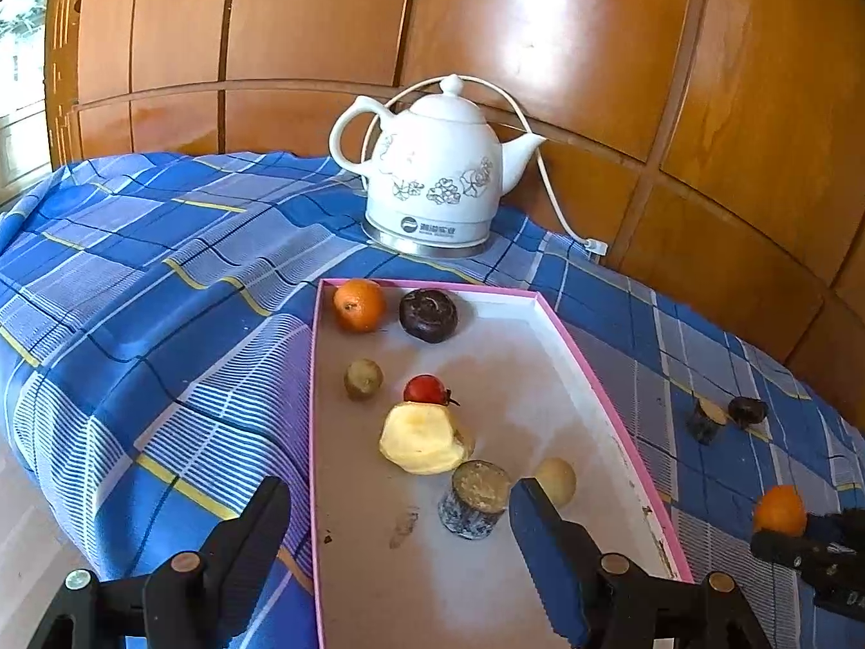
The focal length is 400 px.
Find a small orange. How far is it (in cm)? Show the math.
Pixel: (360, 304)
Endpoints: (359, 279), (359, 331)
Size in the image = 331 − 279 = 52 px
Real size ≈ 3.8 cm
Distance from the camera = focal length × real size / size in the image = 400 × 3.8 / 52 = 29.2 cm
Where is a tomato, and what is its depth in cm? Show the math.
Pixel: (425, 389)
Endpoints: (406, 386), (450, 391)
Size in the image = √((450 − 406)² + (391 − 386)²) = 44 px
Real size ≈ 2.7 cm
Distance from the camera = focal length × real size / size in the image = 400 × 2.7 / 44 = 24.5 cm
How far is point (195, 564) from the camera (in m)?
0.069
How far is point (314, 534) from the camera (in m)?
0.153
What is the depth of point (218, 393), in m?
0.227
